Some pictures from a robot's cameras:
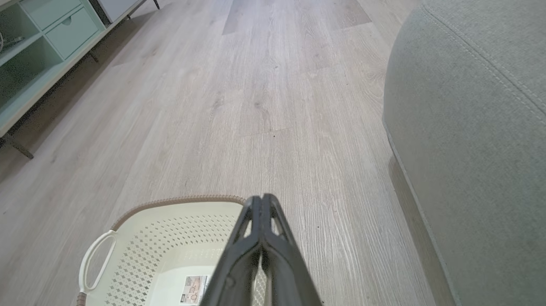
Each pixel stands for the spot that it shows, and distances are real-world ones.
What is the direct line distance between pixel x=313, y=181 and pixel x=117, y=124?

0.919m

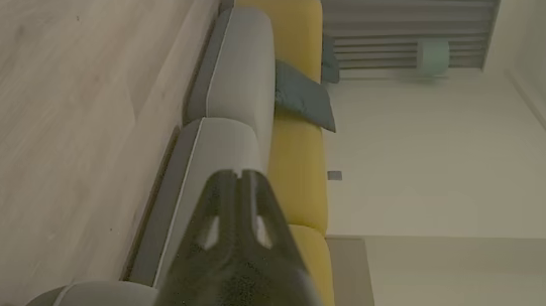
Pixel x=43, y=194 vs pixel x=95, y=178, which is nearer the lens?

pixel x=43, y=194

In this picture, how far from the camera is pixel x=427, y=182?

3.304m

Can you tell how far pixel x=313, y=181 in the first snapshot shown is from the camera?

0.663m

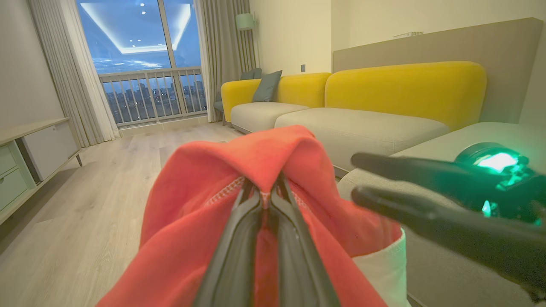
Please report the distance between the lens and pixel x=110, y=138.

3.150m

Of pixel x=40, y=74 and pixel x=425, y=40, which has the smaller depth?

pixel x=425, y=40

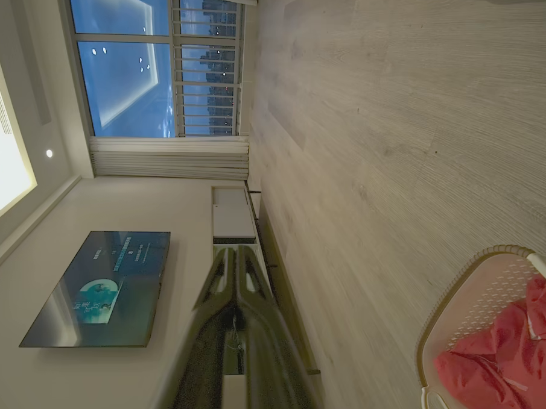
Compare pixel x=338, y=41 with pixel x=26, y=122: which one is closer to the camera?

pixel x=338, y=41

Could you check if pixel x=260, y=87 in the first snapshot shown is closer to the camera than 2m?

yes

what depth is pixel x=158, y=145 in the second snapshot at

1.829m

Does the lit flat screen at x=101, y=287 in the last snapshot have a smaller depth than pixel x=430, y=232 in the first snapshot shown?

no

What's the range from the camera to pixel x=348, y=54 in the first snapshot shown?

1.058m

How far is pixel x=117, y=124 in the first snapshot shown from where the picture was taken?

1.110m

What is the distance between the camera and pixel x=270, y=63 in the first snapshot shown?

1.172m

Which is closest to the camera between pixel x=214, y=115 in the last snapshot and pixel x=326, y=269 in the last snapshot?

pixel x=326, y=269 in the last snapshot

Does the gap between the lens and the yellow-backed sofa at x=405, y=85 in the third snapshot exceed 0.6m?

yes

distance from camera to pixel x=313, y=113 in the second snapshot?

3.127m

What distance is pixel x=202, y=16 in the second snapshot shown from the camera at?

2.698m

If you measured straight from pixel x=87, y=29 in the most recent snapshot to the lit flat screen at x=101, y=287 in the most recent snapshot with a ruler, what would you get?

3.592m

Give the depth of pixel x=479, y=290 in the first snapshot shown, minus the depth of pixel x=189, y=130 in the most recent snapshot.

-3.957m

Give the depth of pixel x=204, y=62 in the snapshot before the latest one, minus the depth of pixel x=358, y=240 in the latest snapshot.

2.550m

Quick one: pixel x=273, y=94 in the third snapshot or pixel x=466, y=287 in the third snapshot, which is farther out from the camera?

pixel x=273, y=94 in the third snapshot

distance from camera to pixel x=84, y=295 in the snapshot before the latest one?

0.721m

